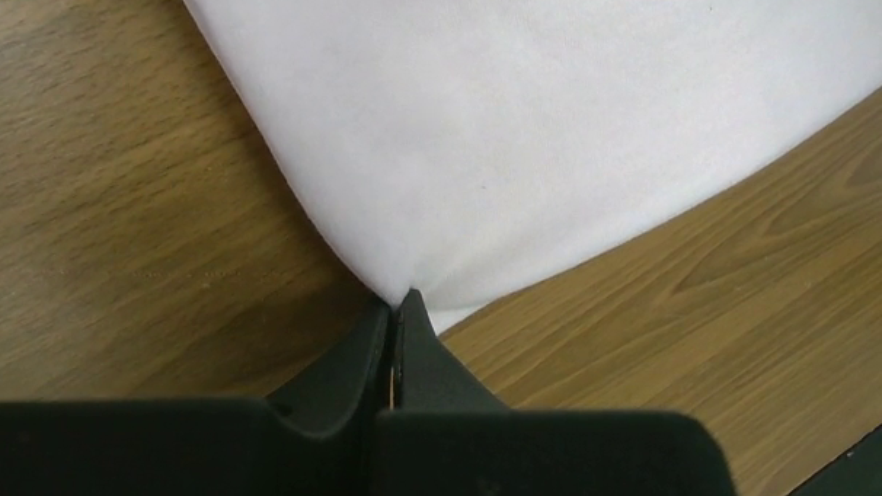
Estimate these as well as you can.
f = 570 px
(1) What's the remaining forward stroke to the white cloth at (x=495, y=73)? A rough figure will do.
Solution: Something like 4 centimetres.
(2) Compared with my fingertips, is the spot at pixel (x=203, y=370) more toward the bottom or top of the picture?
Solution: The spot at pixel (x=203, y=370) is nearer the bottom of the picture than the fingertips.
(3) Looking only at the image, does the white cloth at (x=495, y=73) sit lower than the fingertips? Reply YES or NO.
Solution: NO.
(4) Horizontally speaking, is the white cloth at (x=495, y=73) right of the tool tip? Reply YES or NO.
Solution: YES
